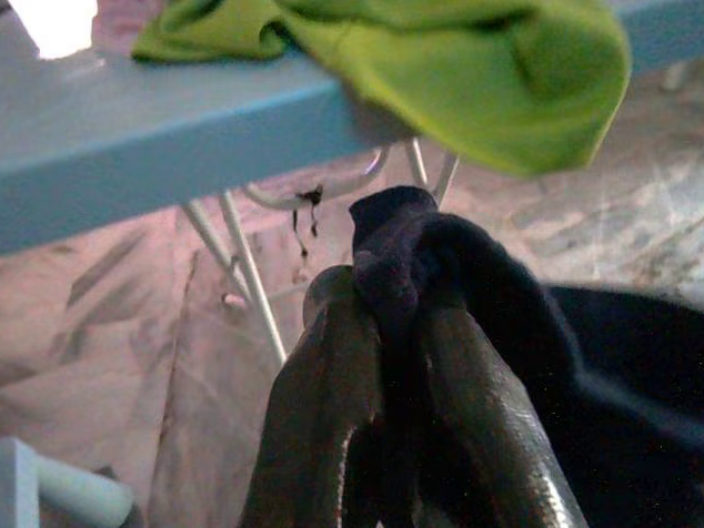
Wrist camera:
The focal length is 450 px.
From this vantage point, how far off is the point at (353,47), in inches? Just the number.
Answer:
9.2
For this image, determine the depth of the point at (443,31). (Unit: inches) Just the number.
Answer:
9.6
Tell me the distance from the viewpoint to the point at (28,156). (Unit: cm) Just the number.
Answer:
20.8
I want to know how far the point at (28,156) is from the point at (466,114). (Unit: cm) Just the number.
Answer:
20.8
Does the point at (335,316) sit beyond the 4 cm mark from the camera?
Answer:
yes
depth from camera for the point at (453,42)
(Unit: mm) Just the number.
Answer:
238
